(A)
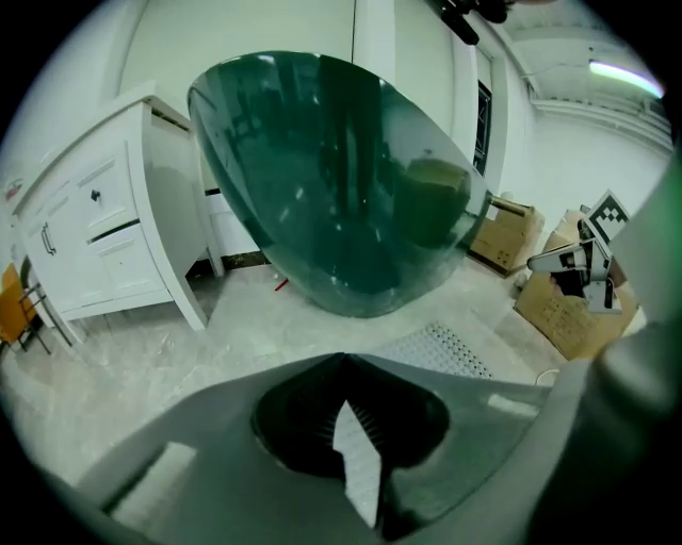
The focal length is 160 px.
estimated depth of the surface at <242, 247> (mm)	788
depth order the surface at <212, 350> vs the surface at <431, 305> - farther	surface at <431, 305>
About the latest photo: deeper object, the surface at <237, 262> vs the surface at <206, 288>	surface at <237, 262>
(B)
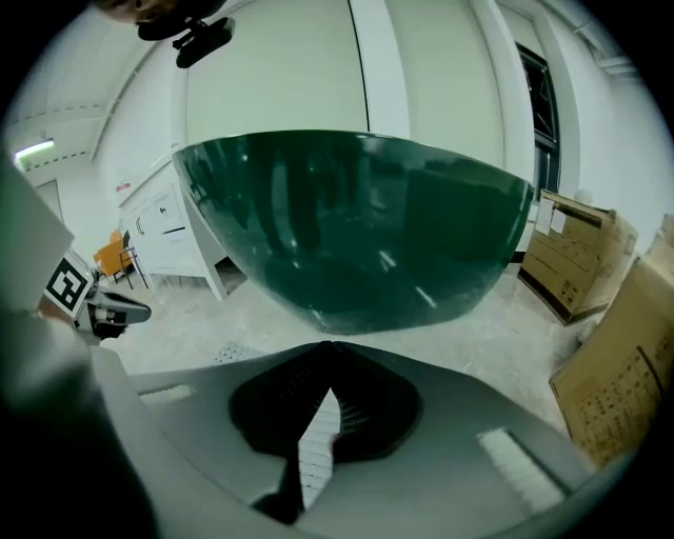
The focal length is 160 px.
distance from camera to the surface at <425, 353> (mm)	433
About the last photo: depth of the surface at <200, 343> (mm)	498
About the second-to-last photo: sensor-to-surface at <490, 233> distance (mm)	941
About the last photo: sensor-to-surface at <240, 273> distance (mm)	1017
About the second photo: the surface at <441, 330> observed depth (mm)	496
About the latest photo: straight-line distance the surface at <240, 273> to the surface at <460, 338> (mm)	1264
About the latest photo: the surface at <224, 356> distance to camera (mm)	459
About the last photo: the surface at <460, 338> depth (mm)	448
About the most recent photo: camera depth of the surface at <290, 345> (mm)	508
